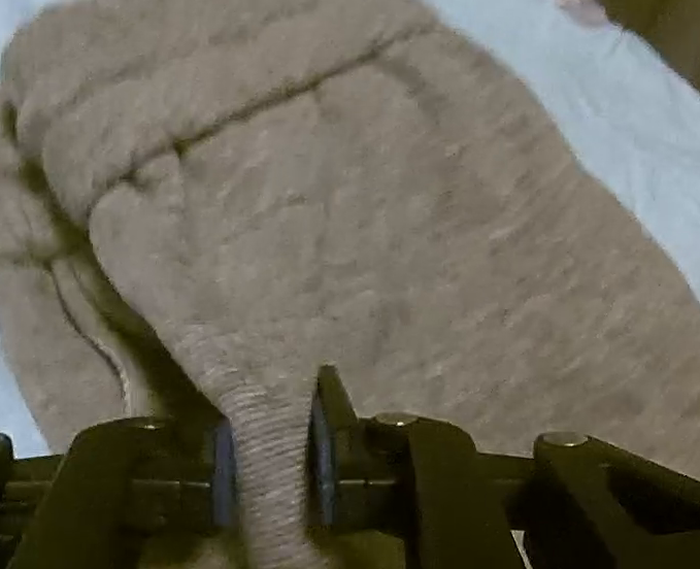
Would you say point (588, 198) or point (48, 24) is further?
point (588, 198)

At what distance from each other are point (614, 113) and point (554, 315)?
232mm

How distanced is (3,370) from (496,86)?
16.6cm

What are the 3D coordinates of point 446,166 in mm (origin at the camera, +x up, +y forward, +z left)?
(33, 216, -27)

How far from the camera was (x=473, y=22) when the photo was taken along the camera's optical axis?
0.385m

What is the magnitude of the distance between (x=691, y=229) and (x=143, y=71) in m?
0.294

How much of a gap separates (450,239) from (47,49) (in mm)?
115

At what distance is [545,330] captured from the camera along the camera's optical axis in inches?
8.34

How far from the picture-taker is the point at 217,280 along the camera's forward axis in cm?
16.5

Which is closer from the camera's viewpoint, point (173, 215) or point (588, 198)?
point (173, 215)

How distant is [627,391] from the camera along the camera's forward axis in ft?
0.701

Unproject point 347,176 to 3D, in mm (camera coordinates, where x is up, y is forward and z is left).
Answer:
(28, 199, 0)

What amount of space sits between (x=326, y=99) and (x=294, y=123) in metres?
0.014

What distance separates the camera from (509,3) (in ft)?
1.380

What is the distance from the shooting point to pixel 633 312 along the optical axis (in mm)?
225

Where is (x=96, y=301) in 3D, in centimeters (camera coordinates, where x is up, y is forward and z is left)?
(-0.5, 17.2, 5.8)

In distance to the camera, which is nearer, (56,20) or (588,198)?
(56,20)

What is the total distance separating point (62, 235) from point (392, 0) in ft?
0.415

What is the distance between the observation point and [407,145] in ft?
0.694

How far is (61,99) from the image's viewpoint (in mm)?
165

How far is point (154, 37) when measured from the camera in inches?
7.26
